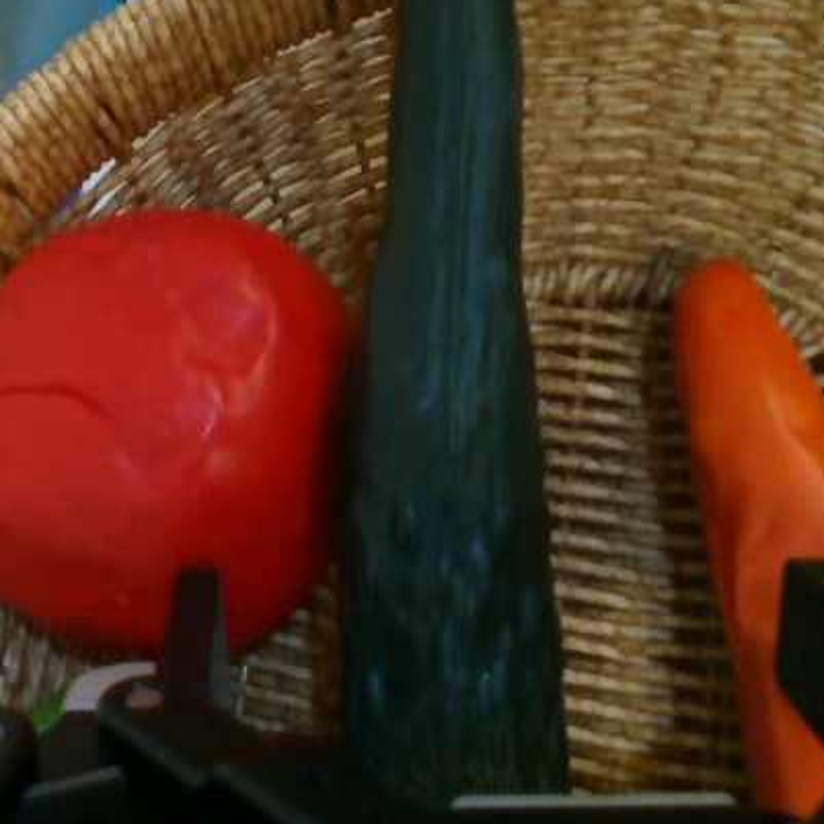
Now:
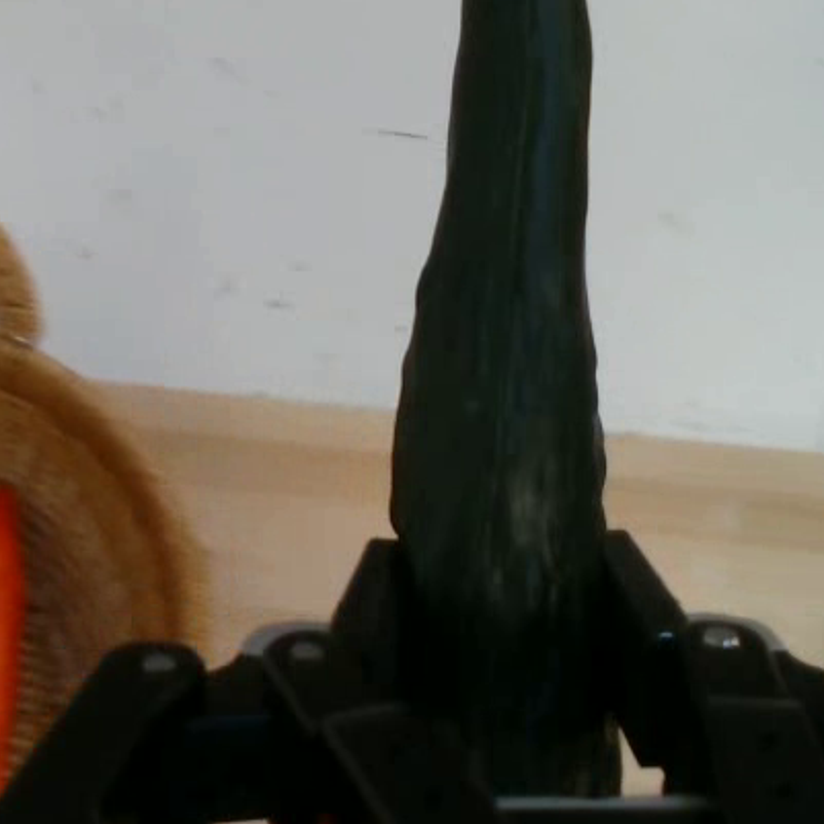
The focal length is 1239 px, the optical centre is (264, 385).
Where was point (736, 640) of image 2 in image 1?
on the gripper
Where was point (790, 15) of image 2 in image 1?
out of view
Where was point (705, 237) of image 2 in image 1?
out of view
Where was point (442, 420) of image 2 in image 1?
moved
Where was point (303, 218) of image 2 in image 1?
out of view
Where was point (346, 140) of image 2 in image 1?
out of view
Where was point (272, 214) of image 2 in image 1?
out of view
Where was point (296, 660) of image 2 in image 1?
on the gripper
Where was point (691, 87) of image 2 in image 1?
out of view
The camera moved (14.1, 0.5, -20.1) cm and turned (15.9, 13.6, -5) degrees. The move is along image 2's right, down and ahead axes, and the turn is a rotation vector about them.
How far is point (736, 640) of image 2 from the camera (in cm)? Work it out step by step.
Match in image 1: it moves with the camera, so can't triangulate
Depth ≈ 13.6 cm
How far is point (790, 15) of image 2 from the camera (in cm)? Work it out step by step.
Match in image 1: out of view, so can't triangulate
Depth ≈ 66.0 cm
